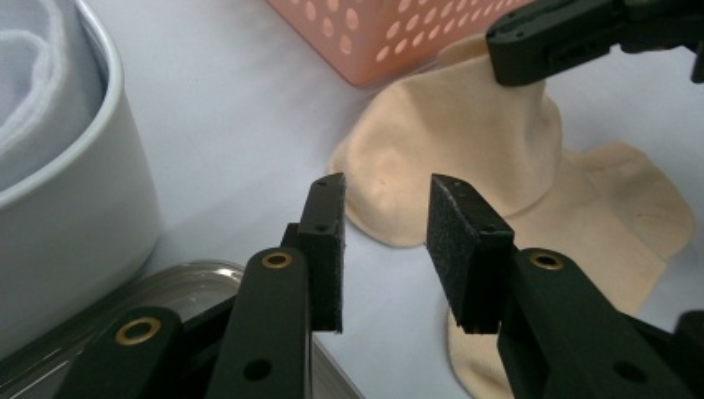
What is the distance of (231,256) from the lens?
0.477 feet

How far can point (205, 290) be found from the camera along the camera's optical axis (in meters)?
0.133

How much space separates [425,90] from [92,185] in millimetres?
131

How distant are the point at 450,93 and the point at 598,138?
0.148 m

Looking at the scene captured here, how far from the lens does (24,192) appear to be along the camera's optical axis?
0.064 meters

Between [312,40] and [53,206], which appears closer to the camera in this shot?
[53,206]

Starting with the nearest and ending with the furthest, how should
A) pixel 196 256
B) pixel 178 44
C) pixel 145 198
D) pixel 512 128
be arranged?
pixel 145 198 → pixel 196 256 → pixel 512 128 → pixel 178 44

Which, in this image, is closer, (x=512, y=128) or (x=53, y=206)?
(x=53, y=206)

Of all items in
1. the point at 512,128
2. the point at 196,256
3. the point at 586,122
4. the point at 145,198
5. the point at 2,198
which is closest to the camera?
the point at 2,198

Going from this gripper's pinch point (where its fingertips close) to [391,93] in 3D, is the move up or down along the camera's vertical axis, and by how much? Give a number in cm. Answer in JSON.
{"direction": "up", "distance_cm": 5.0}

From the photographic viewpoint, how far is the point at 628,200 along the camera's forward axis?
220mm

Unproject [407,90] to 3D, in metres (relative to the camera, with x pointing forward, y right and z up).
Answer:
(0.163, 0.025, 0.049)

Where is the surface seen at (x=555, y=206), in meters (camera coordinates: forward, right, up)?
(0.199, 0.113, -0.004)

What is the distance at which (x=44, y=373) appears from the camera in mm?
110

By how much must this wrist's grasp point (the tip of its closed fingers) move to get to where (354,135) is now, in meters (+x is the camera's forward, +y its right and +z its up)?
(0.051, -0.009, 0.031)

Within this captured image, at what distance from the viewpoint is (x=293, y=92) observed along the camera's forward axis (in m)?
0.196

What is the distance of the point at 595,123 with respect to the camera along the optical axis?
25.0 centimetres

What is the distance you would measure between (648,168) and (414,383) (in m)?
0.218

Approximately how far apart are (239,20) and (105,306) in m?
0.171

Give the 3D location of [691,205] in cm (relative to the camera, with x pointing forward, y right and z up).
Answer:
(23.2, 22.0, -0.4)

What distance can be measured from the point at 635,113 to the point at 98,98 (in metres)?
0.331

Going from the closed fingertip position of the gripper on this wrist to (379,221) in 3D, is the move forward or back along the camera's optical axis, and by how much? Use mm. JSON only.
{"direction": "forward", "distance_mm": 50}

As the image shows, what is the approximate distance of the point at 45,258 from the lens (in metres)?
0.085

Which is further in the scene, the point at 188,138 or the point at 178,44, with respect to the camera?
the point at 178,44

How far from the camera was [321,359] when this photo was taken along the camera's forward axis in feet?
0.432

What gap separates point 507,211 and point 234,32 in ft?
0.596

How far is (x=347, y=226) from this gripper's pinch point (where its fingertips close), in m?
0.055
